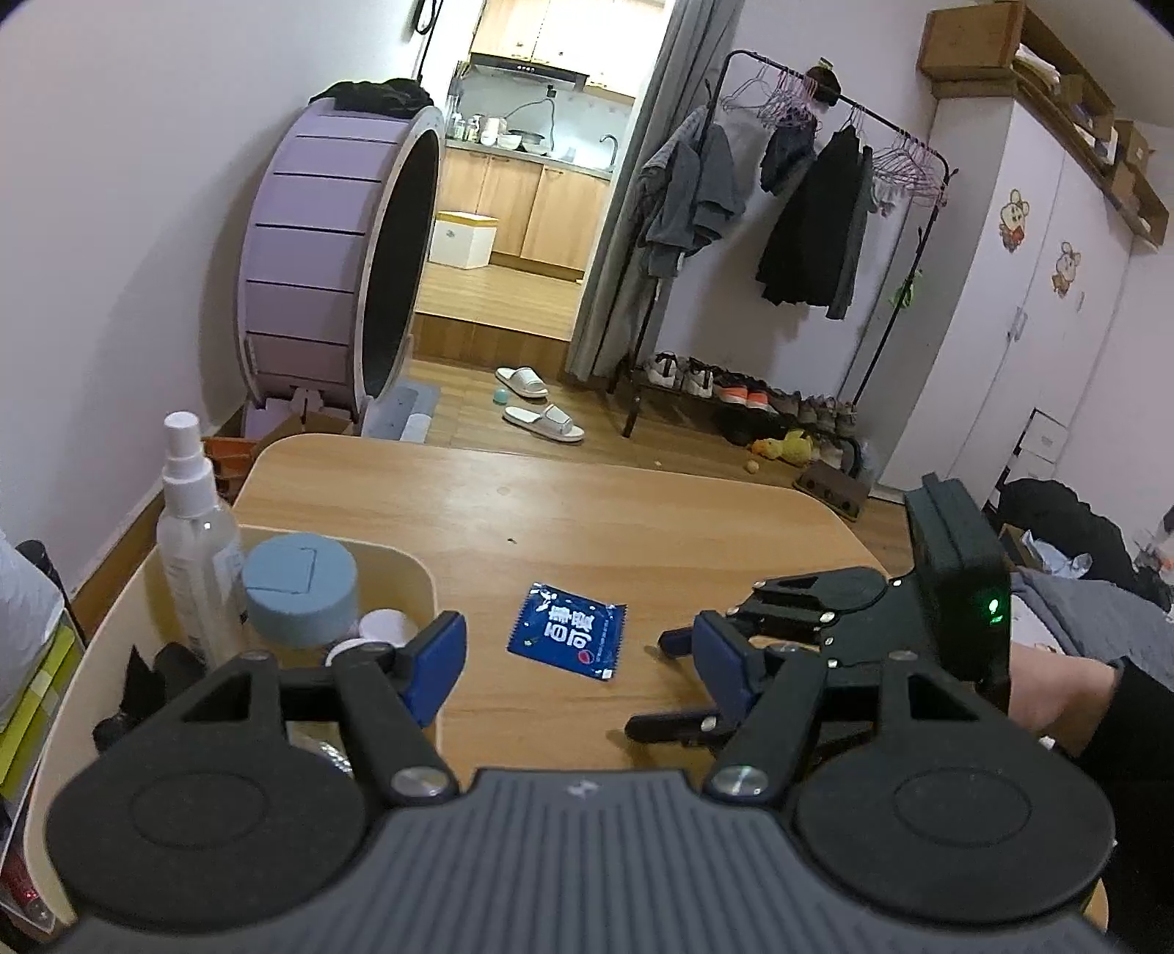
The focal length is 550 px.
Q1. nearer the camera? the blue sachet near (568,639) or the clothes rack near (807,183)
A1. the blue sachet

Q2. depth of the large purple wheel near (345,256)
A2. 0.881 meters

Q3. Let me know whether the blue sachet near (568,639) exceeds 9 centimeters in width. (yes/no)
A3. no

